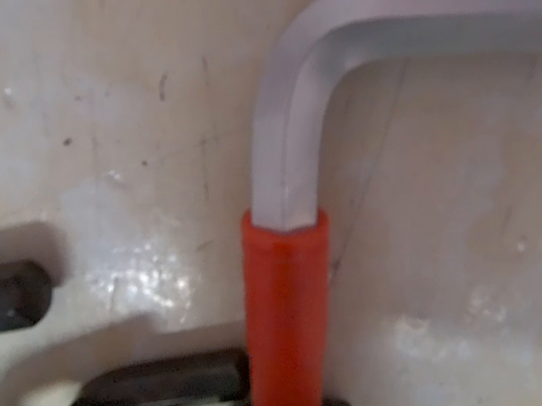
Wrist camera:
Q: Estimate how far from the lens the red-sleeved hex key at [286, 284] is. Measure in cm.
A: 7.4 cm
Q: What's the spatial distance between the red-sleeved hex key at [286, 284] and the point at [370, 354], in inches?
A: 1.2 in
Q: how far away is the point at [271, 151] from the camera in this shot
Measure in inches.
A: 2.7 in
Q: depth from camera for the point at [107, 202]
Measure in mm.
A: 85 mm
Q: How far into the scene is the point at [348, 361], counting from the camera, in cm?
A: 9.4 cm
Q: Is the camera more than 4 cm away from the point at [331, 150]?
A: yes
